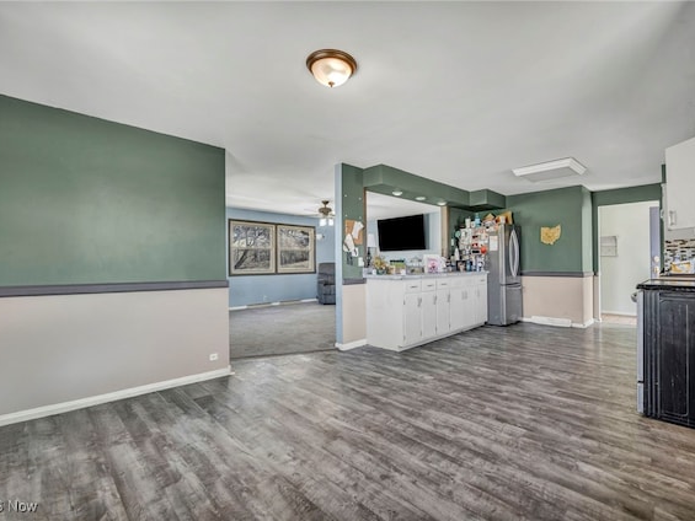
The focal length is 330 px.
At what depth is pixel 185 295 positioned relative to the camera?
3520 mm

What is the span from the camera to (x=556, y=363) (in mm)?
3723

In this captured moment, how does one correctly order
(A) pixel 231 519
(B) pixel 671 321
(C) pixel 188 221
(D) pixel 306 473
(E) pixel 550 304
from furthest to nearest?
1. (E) pixel 550 304
2. (C) pixel 188 221
3. (B) pixel 671 321
4. (D) pixel 306 473
5. (A) pixel 231 519

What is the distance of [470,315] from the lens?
5618 mm

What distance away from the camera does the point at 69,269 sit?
9.72ft

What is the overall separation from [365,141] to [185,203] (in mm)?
2034

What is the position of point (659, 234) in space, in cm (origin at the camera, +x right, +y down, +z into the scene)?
(580, -49, 593)

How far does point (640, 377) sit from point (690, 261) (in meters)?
2.83

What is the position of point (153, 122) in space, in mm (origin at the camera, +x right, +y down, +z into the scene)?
(-1792, -1284, 3197)

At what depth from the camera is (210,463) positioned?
2.00 metres

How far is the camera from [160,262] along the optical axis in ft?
11.1

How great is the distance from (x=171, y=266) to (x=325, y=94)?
2248 mm

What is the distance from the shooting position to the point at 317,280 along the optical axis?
9.74 metres

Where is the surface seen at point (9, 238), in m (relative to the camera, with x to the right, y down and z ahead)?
(-2.62, -0.17, 2.73)

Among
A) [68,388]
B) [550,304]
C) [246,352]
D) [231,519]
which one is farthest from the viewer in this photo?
[550,304]

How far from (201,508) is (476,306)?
5.13m

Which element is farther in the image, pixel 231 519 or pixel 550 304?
pixel 550 304

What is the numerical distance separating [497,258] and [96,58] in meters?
5.95

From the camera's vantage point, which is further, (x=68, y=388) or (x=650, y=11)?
(x=68, y=388)

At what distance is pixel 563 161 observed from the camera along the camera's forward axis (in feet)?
13.9

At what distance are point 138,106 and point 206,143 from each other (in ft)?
2.79

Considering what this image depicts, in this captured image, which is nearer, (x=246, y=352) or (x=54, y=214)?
(x=54, y=214)

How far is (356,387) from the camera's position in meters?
3.13
